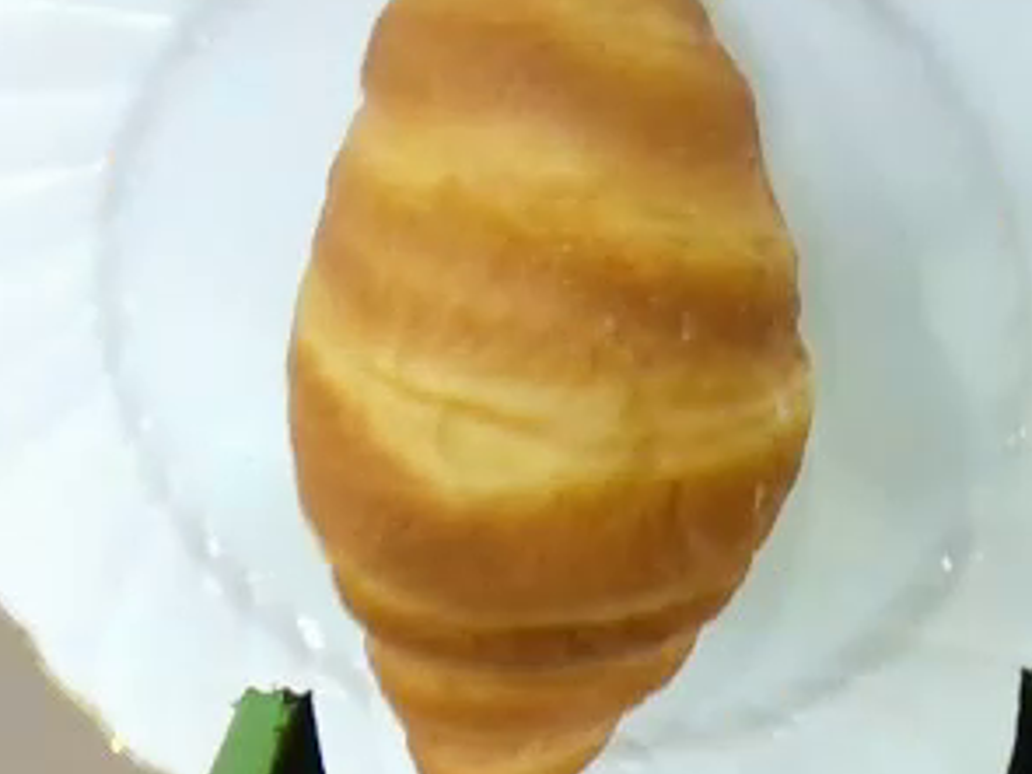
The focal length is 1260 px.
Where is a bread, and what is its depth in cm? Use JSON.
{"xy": [547, 358], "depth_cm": 14.4}
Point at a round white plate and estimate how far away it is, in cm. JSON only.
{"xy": [1030, 155], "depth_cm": 16.0}
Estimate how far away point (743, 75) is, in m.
0.165
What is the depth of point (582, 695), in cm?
17.5
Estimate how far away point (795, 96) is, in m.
0.165
